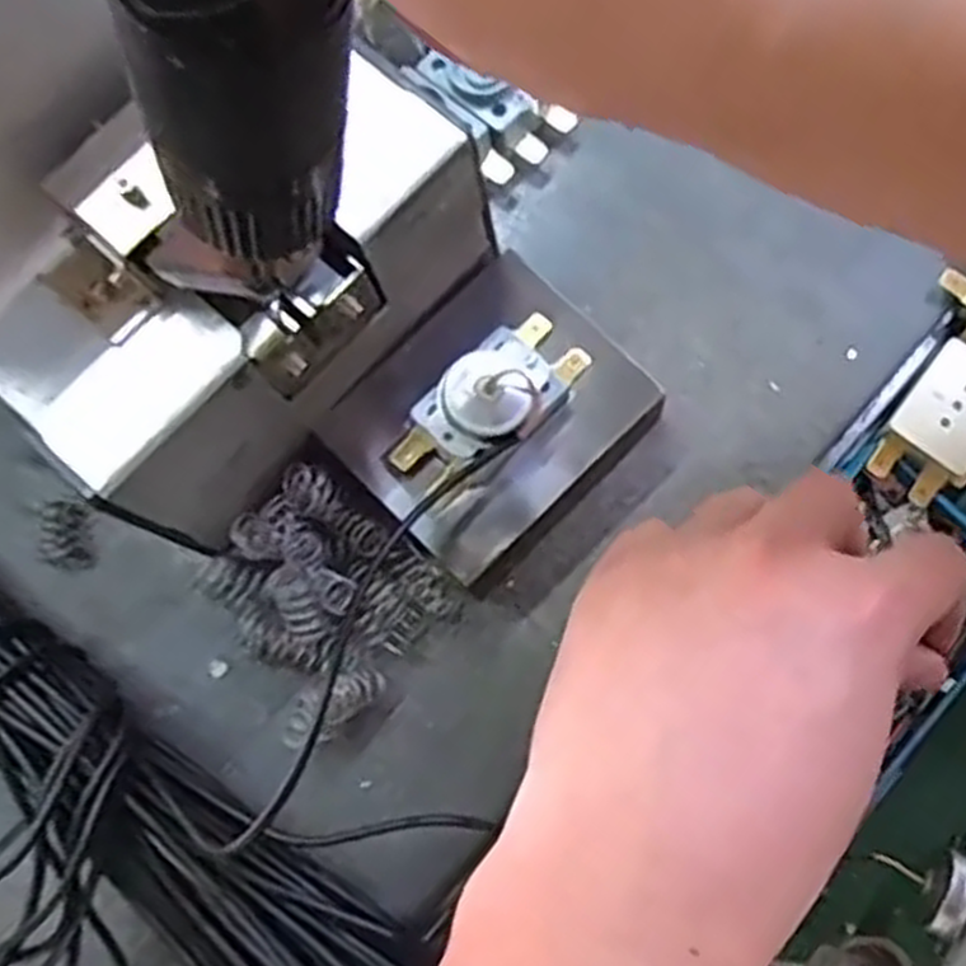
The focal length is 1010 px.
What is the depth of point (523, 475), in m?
0.287
